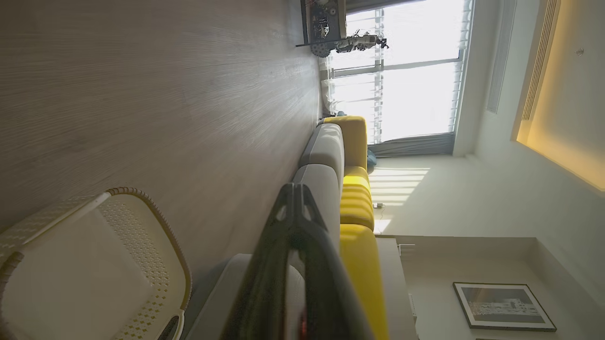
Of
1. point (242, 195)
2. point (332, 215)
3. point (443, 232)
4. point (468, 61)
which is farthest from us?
point (468, 61)

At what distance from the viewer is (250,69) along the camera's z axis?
3.927ft

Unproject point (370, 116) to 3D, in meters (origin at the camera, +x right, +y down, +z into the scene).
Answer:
(1.260, -0.832, 4.173)

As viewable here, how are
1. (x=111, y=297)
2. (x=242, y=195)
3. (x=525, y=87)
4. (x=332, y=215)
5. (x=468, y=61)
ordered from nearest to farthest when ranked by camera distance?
(x=111, y=297) < (x=242, y=195) < (x=332, y=215) < (x=525, y=87) < (x=468, y=61)

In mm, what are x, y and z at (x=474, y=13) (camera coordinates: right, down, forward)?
(2600, -2232, 3301)

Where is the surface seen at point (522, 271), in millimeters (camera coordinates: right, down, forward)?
(2304, 1128, 2269)

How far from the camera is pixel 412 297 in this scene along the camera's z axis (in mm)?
2121

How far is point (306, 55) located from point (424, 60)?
7.148ft

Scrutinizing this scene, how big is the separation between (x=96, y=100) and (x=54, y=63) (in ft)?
0.291

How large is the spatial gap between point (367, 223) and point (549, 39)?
314.1cm

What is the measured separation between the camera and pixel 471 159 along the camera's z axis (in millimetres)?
4079

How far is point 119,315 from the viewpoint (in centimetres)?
42.2

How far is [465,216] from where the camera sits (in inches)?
106.58

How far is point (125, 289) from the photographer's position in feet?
1.446

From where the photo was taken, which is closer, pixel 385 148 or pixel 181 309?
pixel 181 309

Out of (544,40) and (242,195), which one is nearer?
(242,195)

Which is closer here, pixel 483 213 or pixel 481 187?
pixel 483 213

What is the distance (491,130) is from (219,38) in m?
4.348

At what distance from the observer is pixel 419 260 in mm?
2525

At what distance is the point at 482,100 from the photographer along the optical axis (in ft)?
12.313

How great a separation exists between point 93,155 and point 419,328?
2.433m

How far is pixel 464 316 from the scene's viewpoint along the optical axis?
75.72 inches

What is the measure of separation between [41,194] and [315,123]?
2.939m
